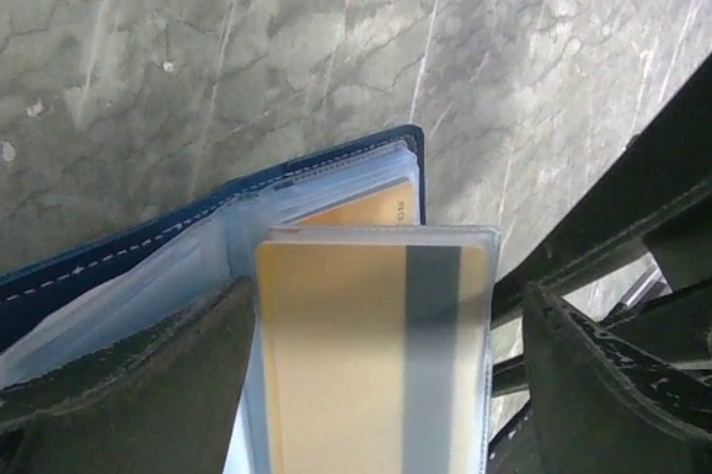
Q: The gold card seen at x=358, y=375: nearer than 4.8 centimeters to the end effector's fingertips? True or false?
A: True.
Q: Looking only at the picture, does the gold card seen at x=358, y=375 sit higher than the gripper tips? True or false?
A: False.
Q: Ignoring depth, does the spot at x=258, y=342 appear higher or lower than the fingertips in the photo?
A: Lower.
